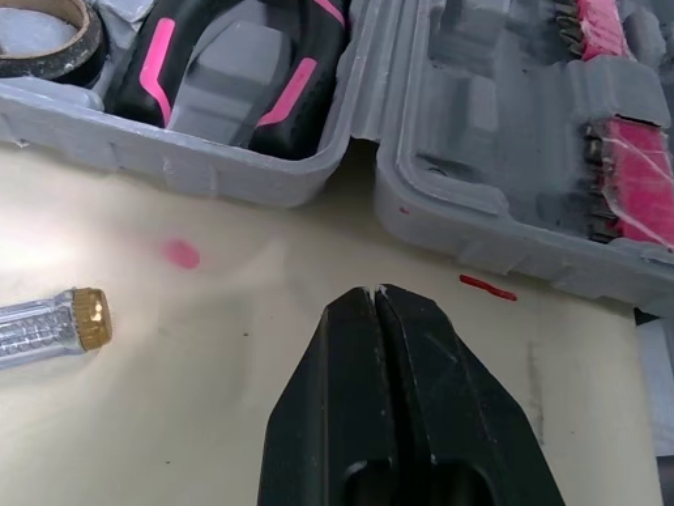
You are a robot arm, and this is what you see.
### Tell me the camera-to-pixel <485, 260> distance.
About 0.125 m

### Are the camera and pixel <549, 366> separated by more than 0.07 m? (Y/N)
Y

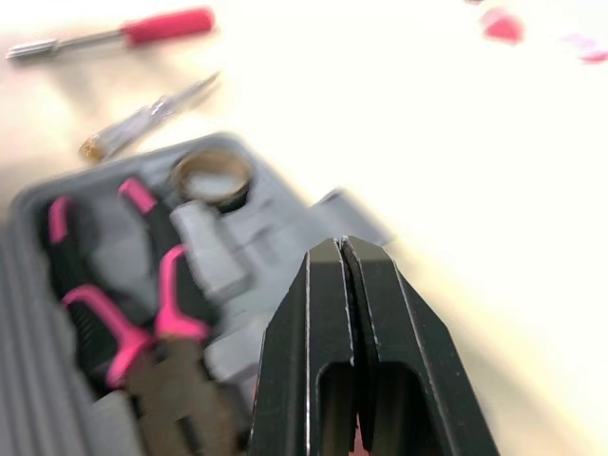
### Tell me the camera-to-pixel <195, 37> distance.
About 0.351 m

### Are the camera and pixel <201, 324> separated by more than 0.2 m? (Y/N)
N

